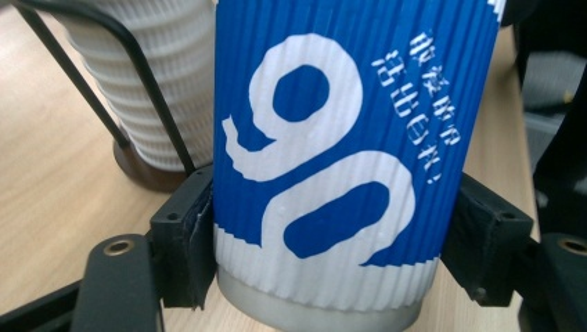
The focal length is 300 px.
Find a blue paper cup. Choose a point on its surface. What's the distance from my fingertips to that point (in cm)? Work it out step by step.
Where the fingertips would meet: at (319, 186), depth ≈ 11.4 cm
Blue paper cup: at (350, 75), depth ≈ 5.3 cm
Ahead = object depth − fingertip depth = 5.3 − 11.4 = -6.1 cm
Right of the fingertips ≈ 0.0 cm
Down from the fingertips ≈ -2.3 cm
Straight-line distance = √(ahead² + right² + down²) = √((-6.1)² + 0.0² + (-2.3)²) = 6.5 cm
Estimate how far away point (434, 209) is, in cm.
6.3
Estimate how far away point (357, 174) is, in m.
0.058
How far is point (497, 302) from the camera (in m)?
0.071
